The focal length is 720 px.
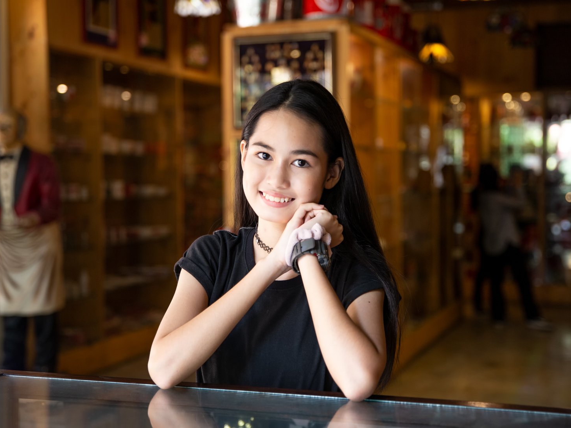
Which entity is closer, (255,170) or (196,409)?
(196,409)

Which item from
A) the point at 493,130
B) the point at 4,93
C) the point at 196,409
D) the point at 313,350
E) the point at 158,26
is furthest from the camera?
the point at 493,130

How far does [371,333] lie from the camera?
1503mm

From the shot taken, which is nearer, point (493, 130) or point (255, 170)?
point (255, 170)

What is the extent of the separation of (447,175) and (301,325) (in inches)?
239

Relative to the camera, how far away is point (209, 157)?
710cm

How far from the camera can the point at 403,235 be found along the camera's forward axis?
6009mm

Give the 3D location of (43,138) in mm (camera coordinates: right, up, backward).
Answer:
(-1646, 510, -4896)

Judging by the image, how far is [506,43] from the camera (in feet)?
29.4

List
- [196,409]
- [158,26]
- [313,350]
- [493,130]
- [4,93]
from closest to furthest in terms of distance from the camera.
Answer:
[196,409], [313,350], [4,93], [158,26], [493,130]

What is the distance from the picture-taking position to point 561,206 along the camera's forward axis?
8654mm

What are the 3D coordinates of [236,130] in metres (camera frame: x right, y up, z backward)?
(-0.31, 0.53, -4.56)

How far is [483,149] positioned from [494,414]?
319 inches

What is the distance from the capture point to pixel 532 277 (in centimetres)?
879

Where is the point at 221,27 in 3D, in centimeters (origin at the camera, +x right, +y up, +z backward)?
(-64, 184, -715)

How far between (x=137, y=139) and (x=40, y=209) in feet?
6.06

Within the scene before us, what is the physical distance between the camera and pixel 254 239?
172cm

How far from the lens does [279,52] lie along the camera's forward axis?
4.48 meters

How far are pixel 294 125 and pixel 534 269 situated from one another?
7.84 m

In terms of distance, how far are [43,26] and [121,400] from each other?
4.09 m

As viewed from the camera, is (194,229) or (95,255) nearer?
(95,255)

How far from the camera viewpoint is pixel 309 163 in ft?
5.18

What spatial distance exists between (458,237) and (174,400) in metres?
7.19
